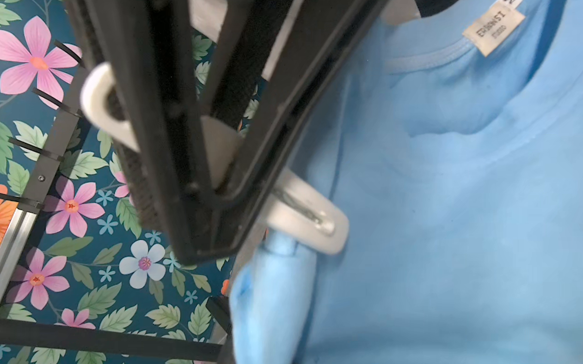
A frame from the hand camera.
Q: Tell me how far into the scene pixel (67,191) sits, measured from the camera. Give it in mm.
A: 494 mm
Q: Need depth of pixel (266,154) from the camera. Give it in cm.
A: 7 cm
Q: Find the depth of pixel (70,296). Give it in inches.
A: 20 in
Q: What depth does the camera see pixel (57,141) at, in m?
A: 0.46 m
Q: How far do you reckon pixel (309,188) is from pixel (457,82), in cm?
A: 11 cm
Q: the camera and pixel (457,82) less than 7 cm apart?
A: no
